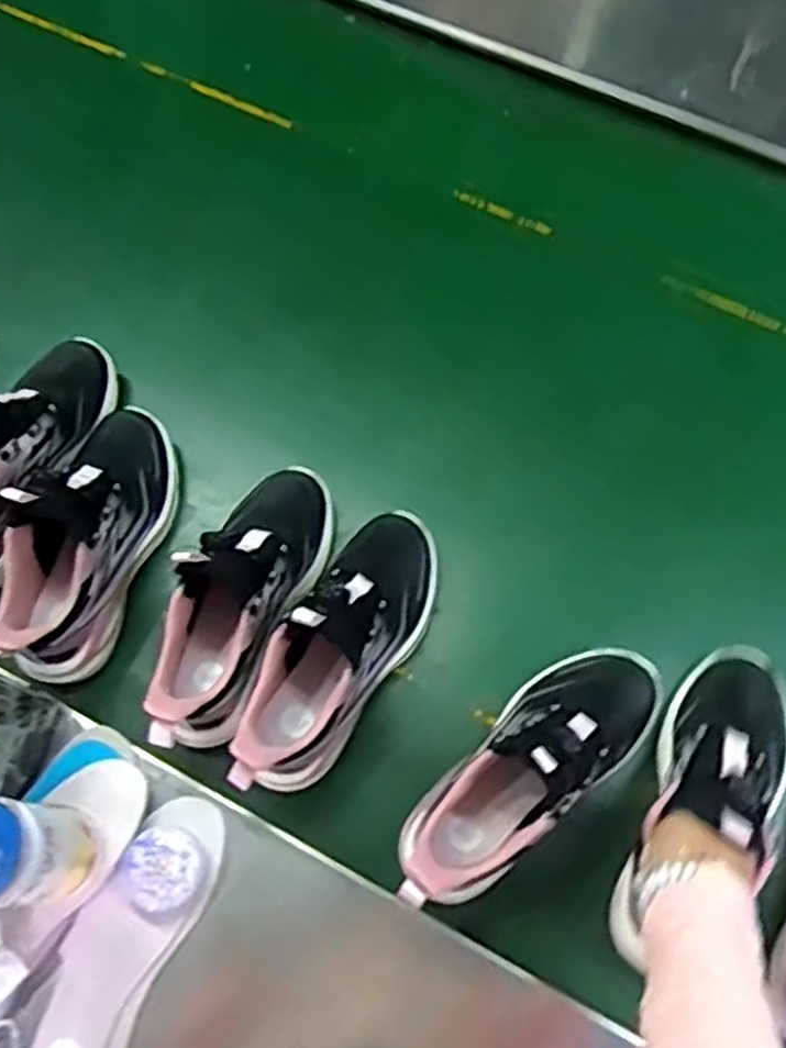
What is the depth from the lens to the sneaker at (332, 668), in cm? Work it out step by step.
Opposite edges: (425, 527), (241, 791)
Actual size across the line of sight ≈ 25.7 cm
Apparent size = sqrt((425 - 241)^2 + (791 - 527)^2) = 322 px
Focal length ≈ 870 px
Distance = focal length * actual size / apparent size = 870 * 25.7 / 322 = 69.4 cm
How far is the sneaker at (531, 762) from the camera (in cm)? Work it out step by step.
Opposite edges: (398, 894), (653, 663)
Actual size across the line of sight ≈ 25.8 cm
Apparent size = sqrt((653 - 398)^2 + (894 - 663)^2) = 344 px
Distance = focal length * actual size / apparent size = 870 * 25.8 / 344 = 65.2 cm
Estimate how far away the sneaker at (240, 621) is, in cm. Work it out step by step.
Opposite edges: (302, 467), (151, 745)
Actual size across the line of sight ≈ 26.1 cm
Apparent size = sqrt((302 - 151)^2 + (745 - 467)^2) = 316 px
Distance = focal length * actual size / apparent size = 870 * 26.1 / 316 = 71.9 cm
